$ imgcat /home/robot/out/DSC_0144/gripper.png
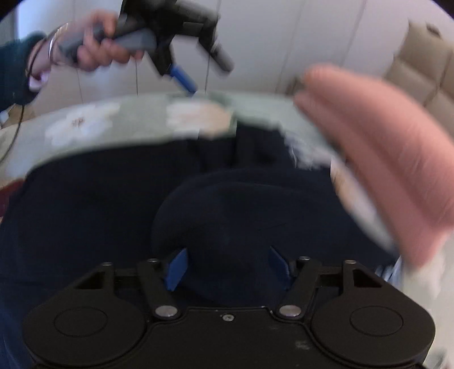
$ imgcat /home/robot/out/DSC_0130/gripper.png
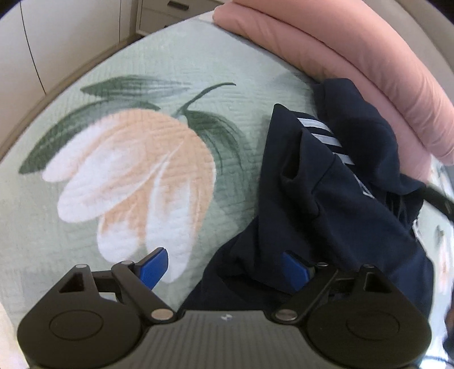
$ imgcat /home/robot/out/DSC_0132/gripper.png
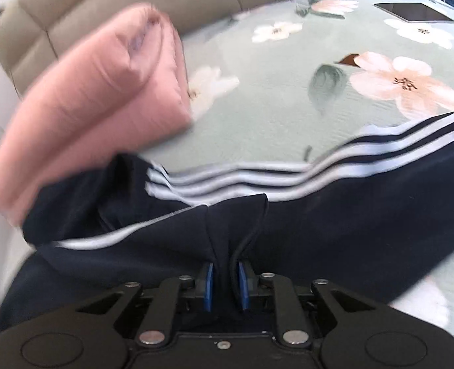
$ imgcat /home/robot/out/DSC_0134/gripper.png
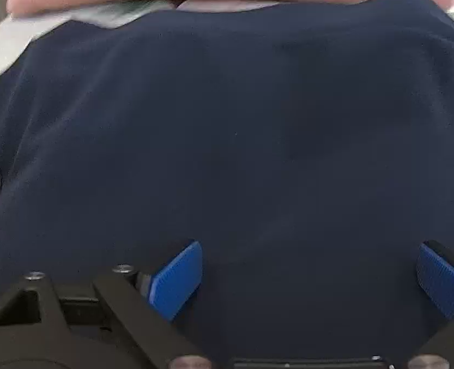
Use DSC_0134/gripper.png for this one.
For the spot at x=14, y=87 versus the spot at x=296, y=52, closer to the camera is the spot at x=296, y=52.
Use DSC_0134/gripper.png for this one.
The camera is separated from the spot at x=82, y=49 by 0.285 metres.
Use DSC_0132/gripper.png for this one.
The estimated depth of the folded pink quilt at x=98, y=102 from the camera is 0.371 metres.
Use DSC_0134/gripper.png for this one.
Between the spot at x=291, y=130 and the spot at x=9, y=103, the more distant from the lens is the spot at x=9, y=103.
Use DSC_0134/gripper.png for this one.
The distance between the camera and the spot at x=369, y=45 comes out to 0.204 metres.
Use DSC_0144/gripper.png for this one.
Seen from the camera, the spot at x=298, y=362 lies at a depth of 0.036 metres.
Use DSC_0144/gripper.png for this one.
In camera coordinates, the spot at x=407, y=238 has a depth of 0.327 metres.
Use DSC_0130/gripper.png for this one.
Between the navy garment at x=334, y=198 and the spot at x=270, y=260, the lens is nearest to the spot at x=270, y=260.
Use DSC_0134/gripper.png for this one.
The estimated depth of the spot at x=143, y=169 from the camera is 0.191 metres.
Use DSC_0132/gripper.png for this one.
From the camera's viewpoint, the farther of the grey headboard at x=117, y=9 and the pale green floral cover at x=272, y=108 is the grey headboard.
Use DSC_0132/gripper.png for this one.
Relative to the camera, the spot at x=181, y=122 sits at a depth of 0.412 metres.
